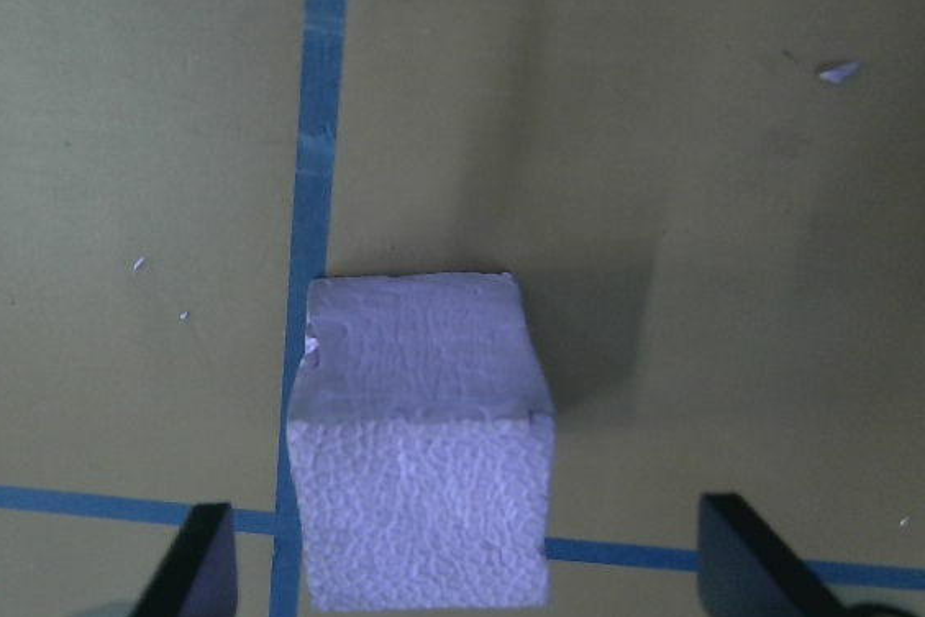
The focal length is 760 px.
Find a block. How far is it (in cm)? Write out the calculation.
Position in the image: (420, 412)
Edge pixels: (287, 444), (553, 438)
Size in pixels = √((553 - 287)² + (444 - 438)²) = 266 px
True size ≈ 5.6 cm
Distance from the camera = focal length · true size / size in pixels = 760 · 5.6 / 266 = 16.0 cm
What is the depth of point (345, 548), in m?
0.172
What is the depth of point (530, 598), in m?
0.176
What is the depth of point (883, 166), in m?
0.199
